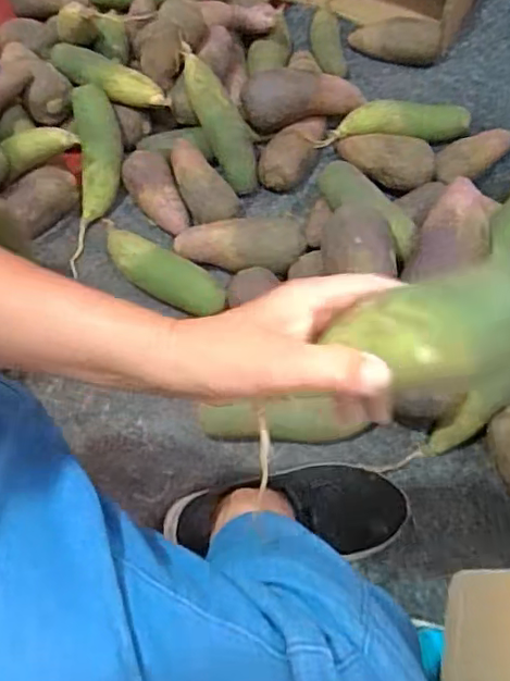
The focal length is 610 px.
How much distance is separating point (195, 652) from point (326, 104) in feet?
2.53

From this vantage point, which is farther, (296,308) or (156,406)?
(156,406)

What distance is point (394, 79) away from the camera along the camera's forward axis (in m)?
0.96

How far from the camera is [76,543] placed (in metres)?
0.30

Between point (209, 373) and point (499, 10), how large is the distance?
0.99 m

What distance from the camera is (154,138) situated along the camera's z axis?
2.825ft

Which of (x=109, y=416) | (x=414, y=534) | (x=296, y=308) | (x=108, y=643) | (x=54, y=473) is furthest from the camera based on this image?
(x=109, y=416)

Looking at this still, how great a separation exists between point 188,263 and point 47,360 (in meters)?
0.46

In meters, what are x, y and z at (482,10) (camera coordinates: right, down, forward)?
(0.390, -0.565, 0.963)

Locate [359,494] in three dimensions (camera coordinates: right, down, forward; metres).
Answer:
(0.108, 0.155, 0.649)

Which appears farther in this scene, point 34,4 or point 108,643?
point 34,4

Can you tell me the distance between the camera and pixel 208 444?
0.73 meters

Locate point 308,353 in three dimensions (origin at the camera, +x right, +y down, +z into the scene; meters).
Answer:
(0.026, 0.005, 0.296)

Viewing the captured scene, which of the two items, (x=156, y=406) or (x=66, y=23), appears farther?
(x=66, y=23)

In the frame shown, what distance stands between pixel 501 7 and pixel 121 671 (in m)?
1.12

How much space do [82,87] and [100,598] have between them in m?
0.74

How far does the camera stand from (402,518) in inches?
26.09

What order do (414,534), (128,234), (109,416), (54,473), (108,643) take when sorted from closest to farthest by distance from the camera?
(108,643)
(54,473)
(414,534)
(109,416)
(128,234)

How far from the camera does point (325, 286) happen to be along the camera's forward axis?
321mm

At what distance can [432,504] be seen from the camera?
2.224 feet

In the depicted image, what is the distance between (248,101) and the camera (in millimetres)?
855

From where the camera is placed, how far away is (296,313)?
1.046 feet

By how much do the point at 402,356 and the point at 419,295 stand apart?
31 millimetres
